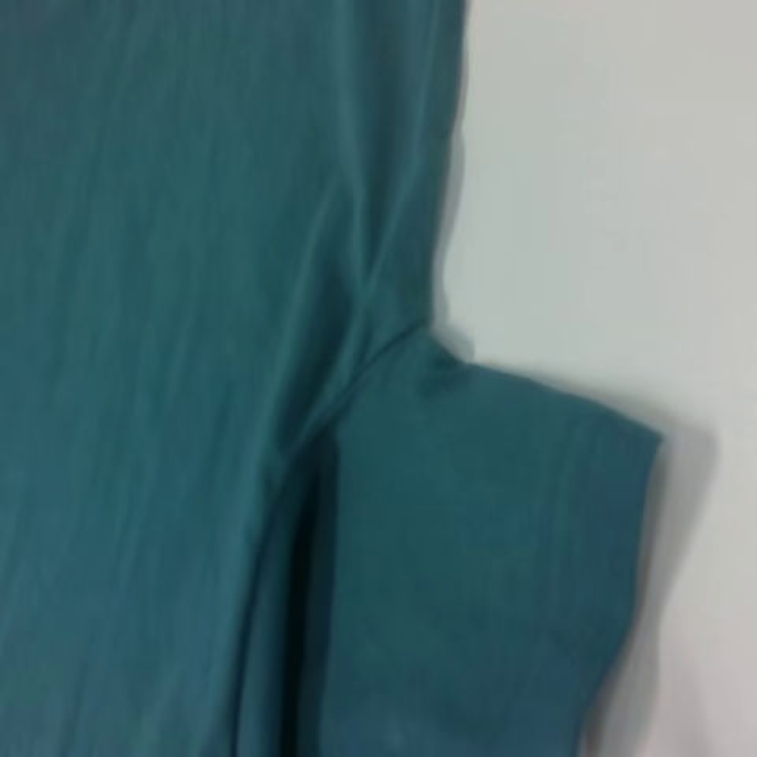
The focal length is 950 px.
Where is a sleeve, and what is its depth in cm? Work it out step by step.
Pixel: (470, 595)
Endpoints: (317, 538), (634, 582)
Apparent span = √((634 - 317)² + (582 - 538)²) = 320 px
Physical span ≈ 8.9 cm
Distance = focal length · physical span / apparent span = 950 · 8.9 / 320 = 26.4 cm
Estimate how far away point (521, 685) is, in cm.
23.5
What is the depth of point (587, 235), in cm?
27.1
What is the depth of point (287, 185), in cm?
34.2
